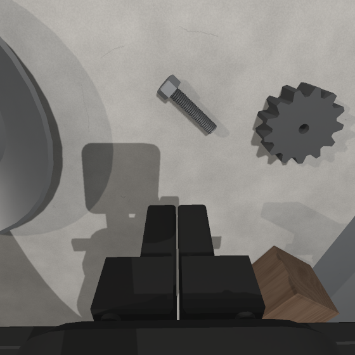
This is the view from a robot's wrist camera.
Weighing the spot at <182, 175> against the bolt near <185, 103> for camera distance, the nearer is the bolt near <185, 103>.
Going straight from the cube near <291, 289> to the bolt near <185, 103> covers 16.0cm.
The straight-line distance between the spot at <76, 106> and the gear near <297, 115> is 13.8cm.
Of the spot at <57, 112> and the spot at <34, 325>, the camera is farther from the spot at <34, 325>.
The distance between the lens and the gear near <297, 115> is 14.8cm.
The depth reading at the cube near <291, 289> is 19.0cm.
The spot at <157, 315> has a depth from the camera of 7.0cm.
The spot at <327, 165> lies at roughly 18.6cm from the camera.
